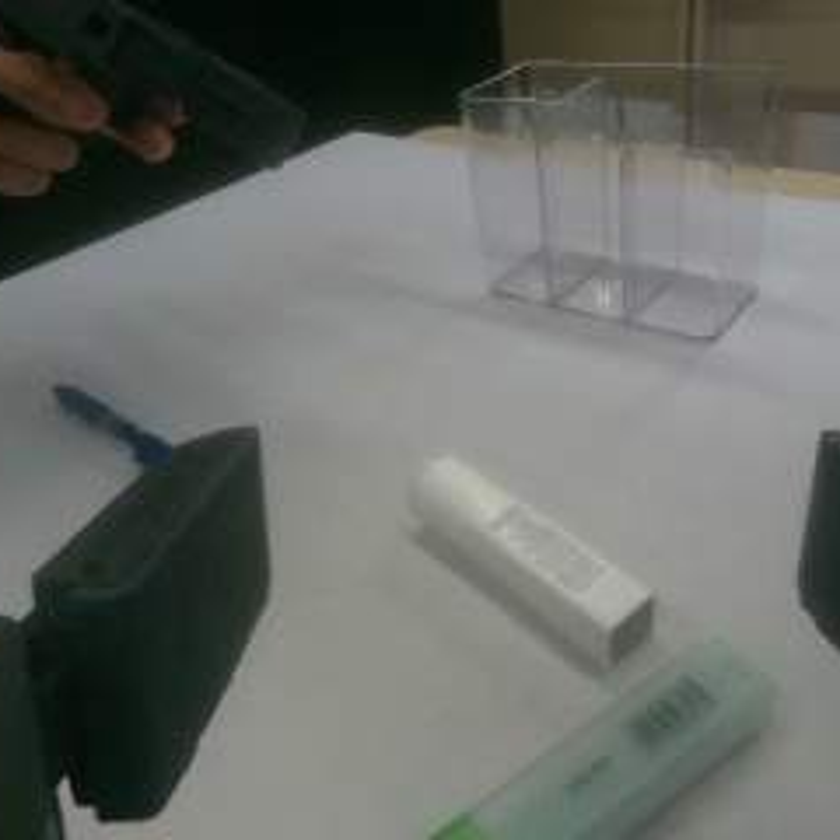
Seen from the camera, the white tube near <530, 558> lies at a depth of 9 inches.
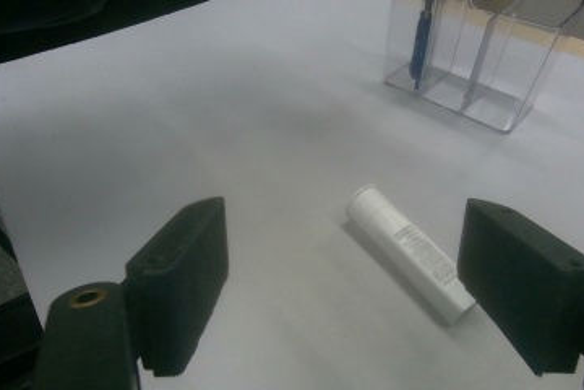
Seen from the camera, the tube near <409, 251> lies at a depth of 8 inches.
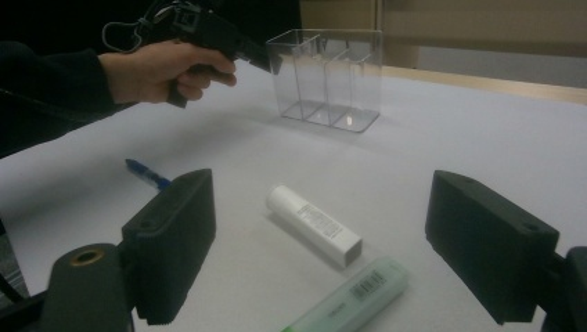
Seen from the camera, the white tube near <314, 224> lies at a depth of 9 inches.
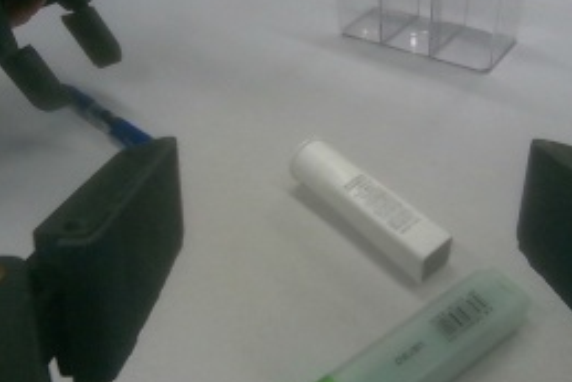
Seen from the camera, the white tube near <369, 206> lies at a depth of 9 inches.
